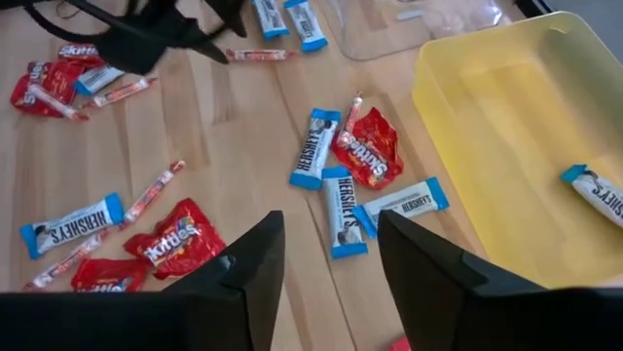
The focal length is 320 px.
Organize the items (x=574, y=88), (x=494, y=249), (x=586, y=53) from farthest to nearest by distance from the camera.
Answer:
(x=574, y=88) > (x=586, y=53) > (x=494, y=249)

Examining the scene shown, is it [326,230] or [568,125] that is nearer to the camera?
[326,230]

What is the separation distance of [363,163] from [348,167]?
1.7cm

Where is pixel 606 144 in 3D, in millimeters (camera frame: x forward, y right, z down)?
(345, 328, -31)

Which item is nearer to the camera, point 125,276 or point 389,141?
point 125,276

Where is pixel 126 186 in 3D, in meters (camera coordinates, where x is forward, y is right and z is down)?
(0.339, -0.196, 0.014)

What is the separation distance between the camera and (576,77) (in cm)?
36.2

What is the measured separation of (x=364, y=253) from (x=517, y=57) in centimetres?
30.9

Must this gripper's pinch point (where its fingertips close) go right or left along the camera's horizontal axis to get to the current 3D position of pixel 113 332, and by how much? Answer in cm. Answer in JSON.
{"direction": "left", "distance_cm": 3.3}

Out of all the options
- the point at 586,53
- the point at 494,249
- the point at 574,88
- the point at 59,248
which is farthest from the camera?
the point at 574,88

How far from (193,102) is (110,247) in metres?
0.181

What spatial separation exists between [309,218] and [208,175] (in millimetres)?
119

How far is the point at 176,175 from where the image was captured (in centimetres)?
34.4

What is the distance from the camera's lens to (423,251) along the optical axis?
0.247ft

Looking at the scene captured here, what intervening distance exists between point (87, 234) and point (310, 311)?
0.232 m

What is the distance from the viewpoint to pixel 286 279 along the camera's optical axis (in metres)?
0.300

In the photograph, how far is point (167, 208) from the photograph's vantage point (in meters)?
0.329

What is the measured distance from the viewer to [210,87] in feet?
1.275

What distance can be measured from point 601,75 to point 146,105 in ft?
1.669

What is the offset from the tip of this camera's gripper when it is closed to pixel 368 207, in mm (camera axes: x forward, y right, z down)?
(206, 49, 15)

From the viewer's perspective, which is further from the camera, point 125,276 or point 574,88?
point 574,88

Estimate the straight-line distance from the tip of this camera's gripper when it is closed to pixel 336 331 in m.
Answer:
0.212

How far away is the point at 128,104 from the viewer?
38.0cm

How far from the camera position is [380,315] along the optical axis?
28.6 cm

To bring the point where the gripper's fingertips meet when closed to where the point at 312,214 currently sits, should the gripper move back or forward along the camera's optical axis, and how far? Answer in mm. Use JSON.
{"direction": "forward", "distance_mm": 215}

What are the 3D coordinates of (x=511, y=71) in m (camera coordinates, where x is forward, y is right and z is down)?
(0.389, 0.251, -0.126)

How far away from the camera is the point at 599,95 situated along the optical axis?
346 millimetres
